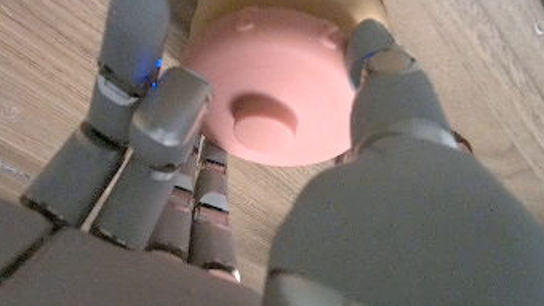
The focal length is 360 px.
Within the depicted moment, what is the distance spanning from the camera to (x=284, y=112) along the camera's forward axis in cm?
13.6

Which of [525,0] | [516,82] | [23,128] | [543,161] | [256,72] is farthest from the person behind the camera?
[23,128]

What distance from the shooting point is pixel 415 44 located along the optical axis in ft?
0.586

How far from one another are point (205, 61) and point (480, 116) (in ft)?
0.494

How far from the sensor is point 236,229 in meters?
0.396

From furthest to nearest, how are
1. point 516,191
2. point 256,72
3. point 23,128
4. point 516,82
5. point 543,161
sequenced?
point 23,128 > point 516,191 > point 543,161 > point 516,82 > point 256,72

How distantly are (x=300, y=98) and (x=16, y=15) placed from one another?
0.182 m

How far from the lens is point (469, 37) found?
174mm

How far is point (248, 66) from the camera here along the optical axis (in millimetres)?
130

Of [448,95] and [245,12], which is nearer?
[245,12]

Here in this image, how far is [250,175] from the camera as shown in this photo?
0.971ft

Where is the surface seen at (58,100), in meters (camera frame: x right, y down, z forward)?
(-0.166, -0.039, 0.253)

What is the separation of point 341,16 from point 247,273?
0.436 m

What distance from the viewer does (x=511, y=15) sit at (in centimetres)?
16.4

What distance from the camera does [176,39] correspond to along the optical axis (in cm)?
19.0

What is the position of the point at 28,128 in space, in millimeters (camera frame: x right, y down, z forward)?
(-228, -21, 297)

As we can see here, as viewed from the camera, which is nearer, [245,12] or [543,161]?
[245,12]

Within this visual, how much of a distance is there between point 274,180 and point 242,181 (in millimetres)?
29

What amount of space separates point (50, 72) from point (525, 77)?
0.271 meters

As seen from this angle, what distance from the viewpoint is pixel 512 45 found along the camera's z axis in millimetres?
175

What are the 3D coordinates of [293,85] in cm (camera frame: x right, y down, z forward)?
(0.6, -2.2, 13.1)

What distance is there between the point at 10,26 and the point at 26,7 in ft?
0.087
